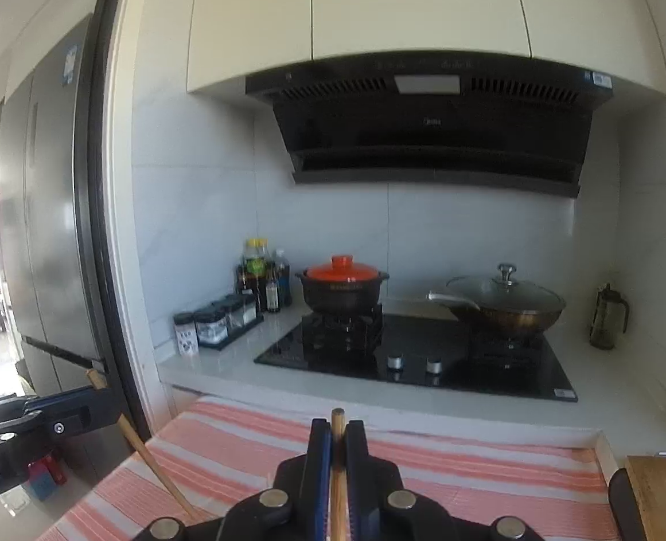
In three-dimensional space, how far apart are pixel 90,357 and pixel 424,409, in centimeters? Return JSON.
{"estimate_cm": 91.7}
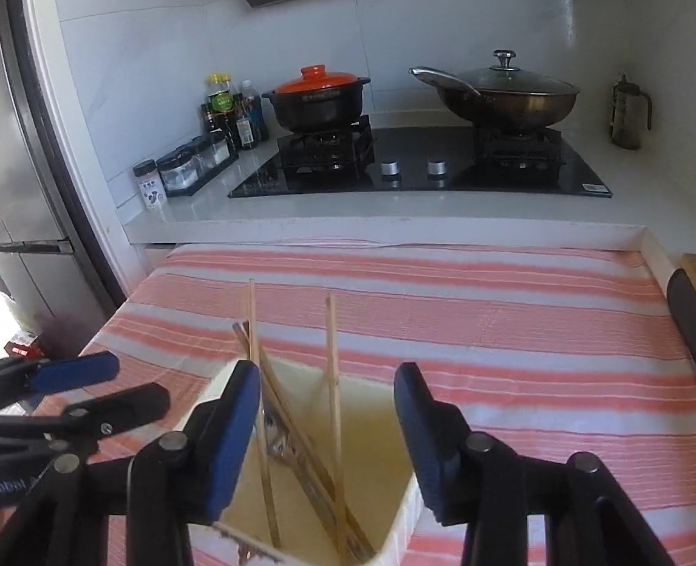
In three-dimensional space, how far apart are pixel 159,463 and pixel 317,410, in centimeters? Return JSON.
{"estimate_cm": 20.9}
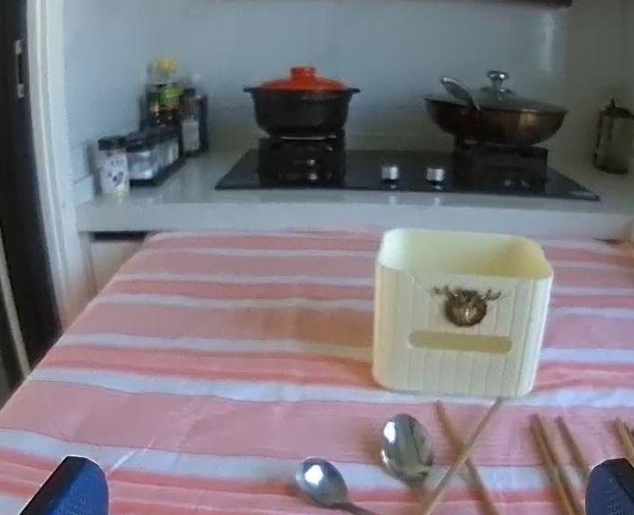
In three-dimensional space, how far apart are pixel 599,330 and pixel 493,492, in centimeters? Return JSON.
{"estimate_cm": 32.7}
